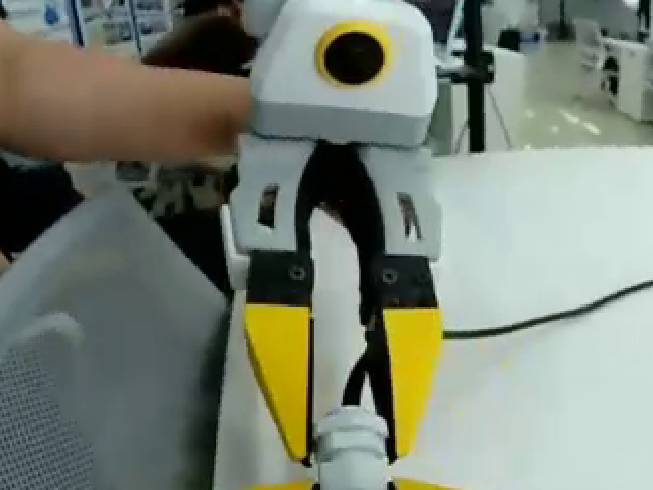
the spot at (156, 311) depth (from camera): 312 millimetres
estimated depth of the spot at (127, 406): 245 millimetres
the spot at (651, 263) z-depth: 354 millimetres
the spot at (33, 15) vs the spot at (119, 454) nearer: the spot at (119, 454)
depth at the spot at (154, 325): 302 millimetres
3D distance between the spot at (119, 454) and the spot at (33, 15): 2697 millimetres
